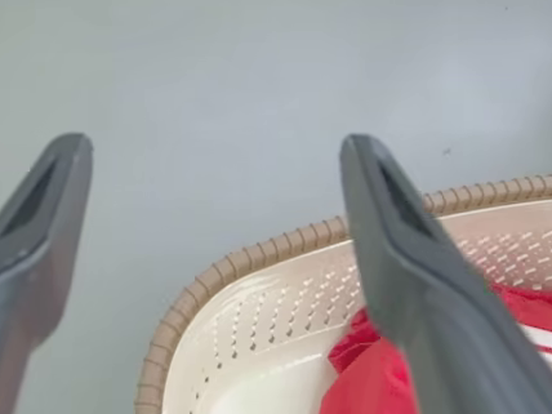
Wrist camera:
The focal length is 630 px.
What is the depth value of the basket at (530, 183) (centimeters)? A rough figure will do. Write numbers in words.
thirty-two centimetres

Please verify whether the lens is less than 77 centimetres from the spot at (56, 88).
yep

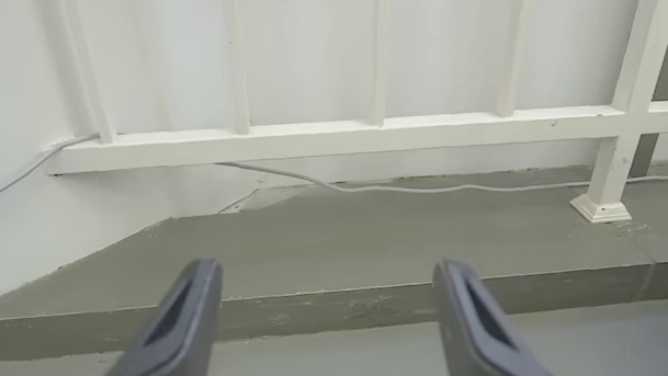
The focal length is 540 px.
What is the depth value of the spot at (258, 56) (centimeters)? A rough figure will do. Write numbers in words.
ninety-seven centimetres

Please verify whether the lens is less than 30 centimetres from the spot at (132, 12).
nope

